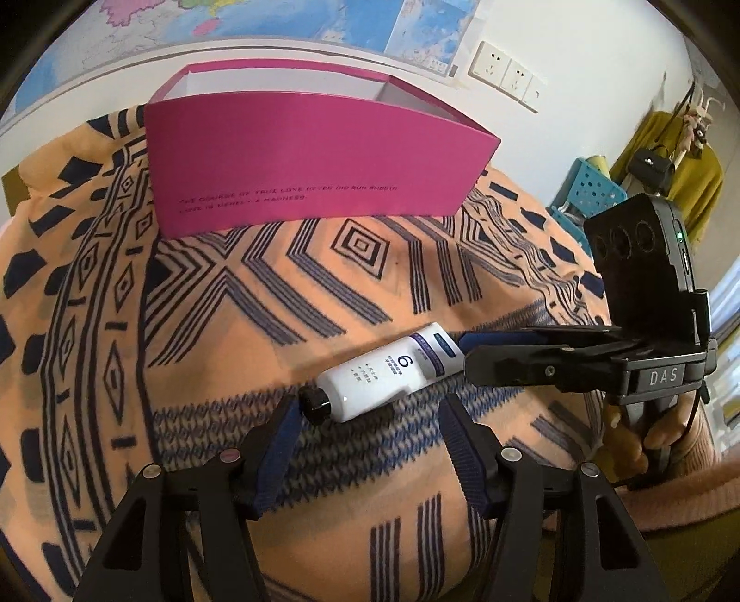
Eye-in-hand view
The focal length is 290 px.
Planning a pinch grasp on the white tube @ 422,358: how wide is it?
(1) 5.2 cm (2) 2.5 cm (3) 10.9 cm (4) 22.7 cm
(2)
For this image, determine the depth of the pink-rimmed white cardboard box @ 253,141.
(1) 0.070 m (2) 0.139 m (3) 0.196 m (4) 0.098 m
(2)
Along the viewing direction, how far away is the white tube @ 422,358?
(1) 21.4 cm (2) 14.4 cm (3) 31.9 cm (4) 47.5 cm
(2)
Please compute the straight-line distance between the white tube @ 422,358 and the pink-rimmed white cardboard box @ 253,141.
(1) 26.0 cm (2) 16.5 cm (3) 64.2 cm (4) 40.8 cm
(2)
